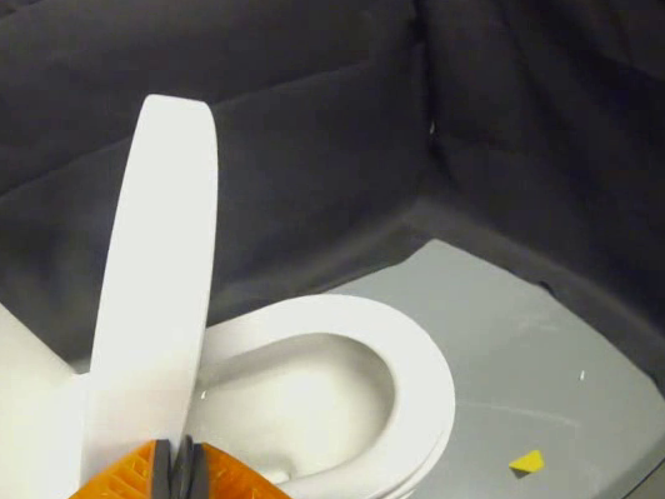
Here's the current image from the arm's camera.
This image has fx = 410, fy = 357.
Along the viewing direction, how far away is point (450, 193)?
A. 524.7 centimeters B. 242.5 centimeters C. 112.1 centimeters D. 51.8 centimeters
C. 112.1 centimeters
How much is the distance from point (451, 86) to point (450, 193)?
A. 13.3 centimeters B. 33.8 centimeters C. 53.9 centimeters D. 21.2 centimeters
B. 33.8 centimeters
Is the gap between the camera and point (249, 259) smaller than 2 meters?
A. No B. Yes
B. Yes
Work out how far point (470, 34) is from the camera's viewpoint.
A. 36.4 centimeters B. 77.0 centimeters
B. 77.0 centimeters
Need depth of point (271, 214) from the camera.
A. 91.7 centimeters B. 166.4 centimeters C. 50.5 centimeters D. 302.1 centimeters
A. 91.7 centimeters
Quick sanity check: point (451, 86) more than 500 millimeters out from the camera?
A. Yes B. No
A. Yes
